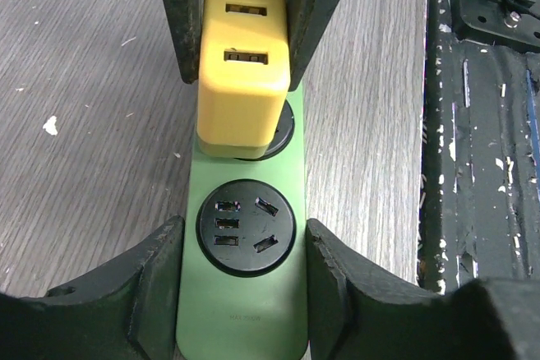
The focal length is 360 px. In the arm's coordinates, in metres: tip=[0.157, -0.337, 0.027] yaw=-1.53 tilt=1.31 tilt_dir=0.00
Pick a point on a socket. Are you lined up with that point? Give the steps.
Socket: at (246, 233)
Spot straight below the gripper: (242, 227)
Offset right in the picture ≈ 0.000 m
Offset up in the picture ≈ -0.009 m
Picture right, in the arm's axes = (cos(yaw), sin(yaw)) = (cos(-1.53), sin(-1.53)) = (0.041, -0.999)
Picture up, in the arm's axes = (-sin(yaw), cos(yaw)) = (0.999, 0.041)
Move = offset right × picture right + offset up × picture up = 0.000 × (0.041, -0.999) + (-0.009) × (0.999, 0.041) = (-0.009, 0.000) m
Goal = tip + move = (0.157, -0.337) + (-0.009, 0.000) = (0.148, -0.337) m
Length of the move = √((-0.009)² + 0.000²) = 0.009 m
Lined up (within 0.02 m)? 0.009 < 0.02, so yes
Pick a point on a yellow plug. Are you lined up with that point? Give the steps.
Yellow plug: at (244, 48)
Spot straight below the gripper: (242, 227)
Offset right in the picture ≈ -0.006 m
Offset up in the picture ≈ 0.029 m
Picture right, in the arm's axes = (cos(yaw), sin(yaw)) = (cos(-1.53), sin(-1.53)) = (0.041, -0.999)
Picture up, in the arm's axes = (-sin(yaw), cos(yaw)) = (0.999, 0.041)
Move = offset right × picture right + offset up × picture up = -0.006 × (0.041, -0.999) + 0.029 × (0.999, 0.041) = (0.029, 0.007) m
Goal = tip + move = (0.157, -0.337) + (0.029, 0.007) = (0.186, -0.330) m
Length of the move = √(0.029² + 0.007²) = 0.030 m
Lined up (within 0.02 m)? 0.030 ≥ 0.02, so no
